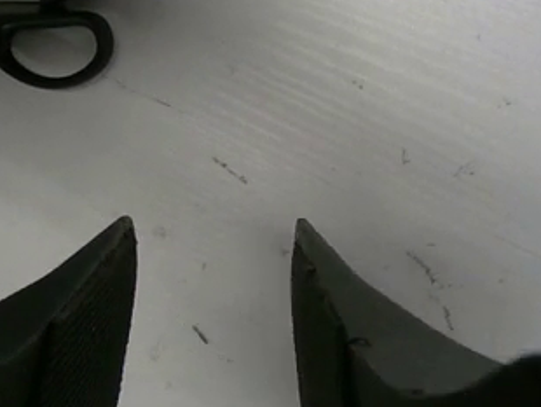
Question: What's the z-distance of the point at (x=224, y=271) from the camera (inches)?
Answer: The distance between the lens and the point at (x=224, y=271) is 10.8 in.

Question: What's the z-distance of the point at (x=339, y=322) from the camera (inches)?
Answer: The distance between the lens and the point at (x=339, y=322) is 3.6 in.

Question: What's the z-distance of the point at (x=494, y=282) from the camera (inches)?
Answer: The distance between the lens and the point at (x=494, y=282) is 9.9 in.

Question: What's the z-distance of the point at (x=419, y=364) from the camera (inches)?
Answer: The distance between the lens and the point at (x=419, y=364) is 3.0 in.

Question: What's the z-distance of the point at (x=391, y=137) from the camera (inches)?
Answer: The distance between the lens and the point at (x=391, y=137) is 9.7 in.

Question: What's the z-distance of the point at (x=390, y=287) from the camera (inches)?
Answer: The distance between the lens and the point at (x=390, y=287) is 10.3 in.

